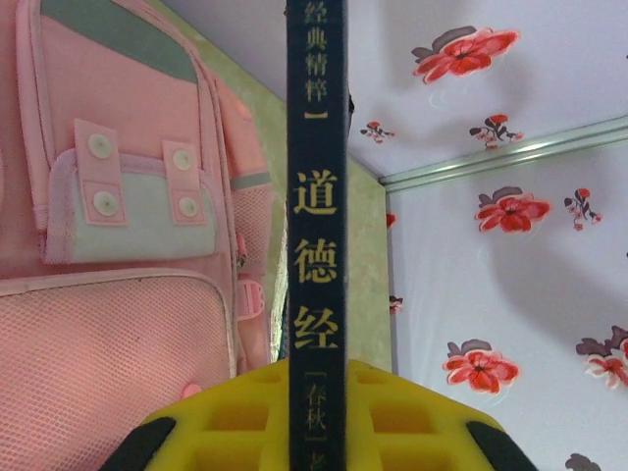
- To push the pink buckle at (94, 141) aside, should the gripper travel along the left or right part of the frame?
1: right
2: left
- 2
- Would pulling the pink buckle at (94, 141) to the right bring it closer to the centre of the photo?
1: yes
2: no
- 1
